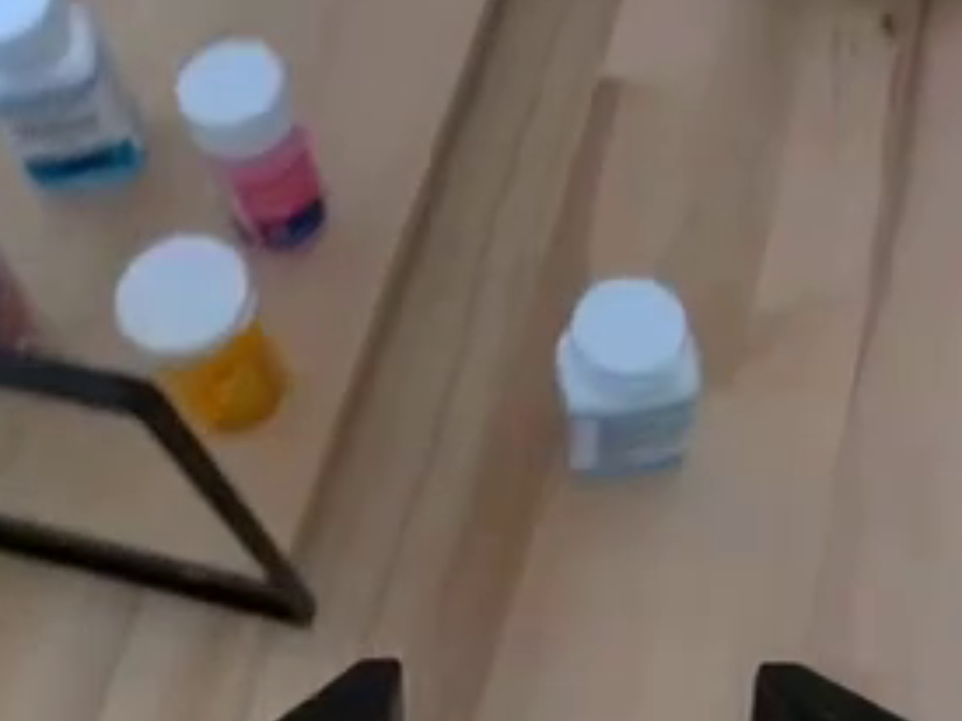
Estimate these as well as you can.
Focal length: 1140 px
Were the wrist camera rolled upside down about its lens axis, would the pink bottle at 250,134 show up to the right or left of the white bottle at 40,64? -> left
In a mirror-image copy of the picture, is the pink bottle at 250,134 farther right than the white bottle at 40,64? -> no
